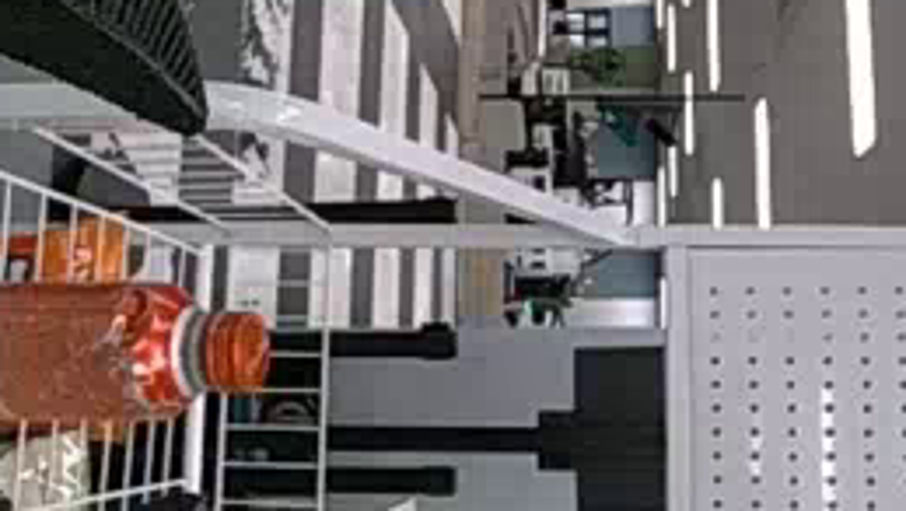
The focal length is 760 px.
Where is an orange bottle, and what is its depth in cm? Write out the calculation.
Position in the image: (99, 351)
Opposite edges: (108, 285), (108, 421)
Size in pixels = 421 - 285 = 136 px
Actual size: about 6.1 cm
Distance from the camera = focal length * actual size / size in pixels = 760 * 6.1 / 136 = 34.1 cm
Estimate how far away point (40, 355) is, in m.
0.331
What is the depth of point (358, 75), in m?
3.659
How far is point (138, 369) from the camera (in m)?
0.330
